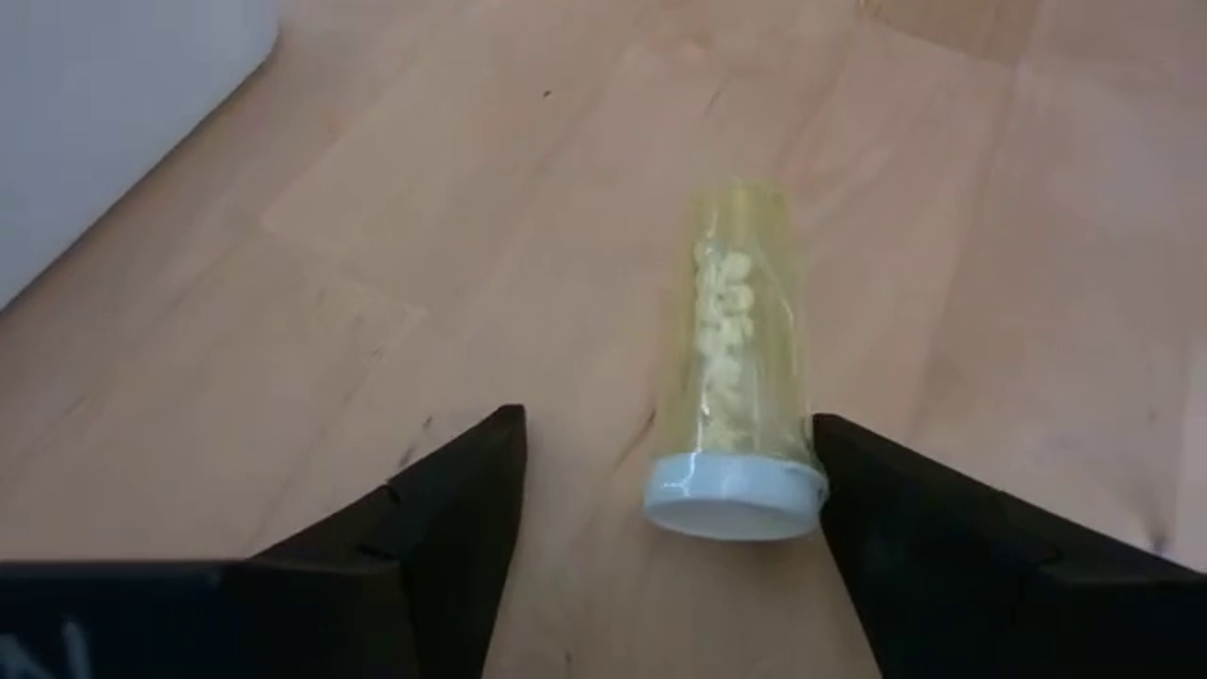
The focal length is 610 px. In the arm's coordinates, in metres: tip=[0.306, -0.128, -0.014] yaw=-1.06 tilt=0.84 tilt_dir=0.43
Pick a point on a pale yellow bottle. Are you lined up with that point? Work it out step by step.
Pale yellow bottle: at (732, 359)
Where the gripper would land if it went straight down: (665, 452)
Error right in the image ≈ 0.008 m
Error up in the image ≈ 0.009 m
Image right, in the arm's axes = (cos(yaw), sin(yaw)) = (cos(-1.06), sin(-1.06)) = (0.489, -0.872)
Image up, in the arm's axes = (-sin(yaw), cos(yaw)) = (0.872, 0.489)
Move = error right × image right + error up × image up = 0.008 × (0.489, -0.872) + 0.009 × (0.872, 0.489) = (0.012, -0.003) m
Goal = tip + move = (0.306, -0.128) + (0.012, -0.003) = (0.318, -0.131) m
Distance to move = √(0.012² + (-0.003)²) = 0.012 m
Lined up (within 0.02 m)? 0.012 < 0.02, so yes
